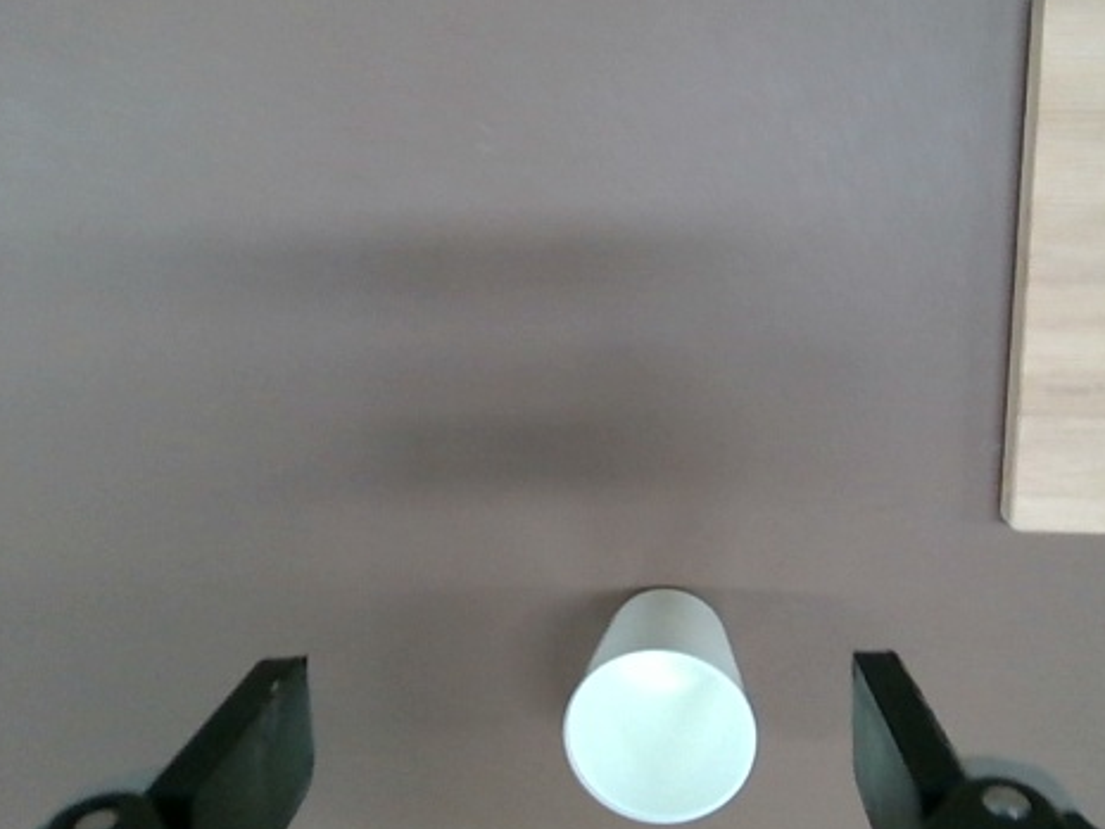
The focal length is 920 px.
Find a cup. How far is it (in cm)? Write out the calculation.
Pixel: (697, 744)
Opposite edges: (620, 814), (718, 619)
Span in pixels = √((718 - 620)² + (814 - 619)²) = 218 px
Physical span ≈ 9.0 cm
Distance from the camera = focal length · physical span / span in pixels = 920 · 9.0 / 218 = 38.0 cm
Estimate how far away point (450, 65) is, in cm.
40.9
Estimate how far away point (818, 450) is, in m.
0.427
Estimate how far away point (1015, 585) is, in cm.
43.1
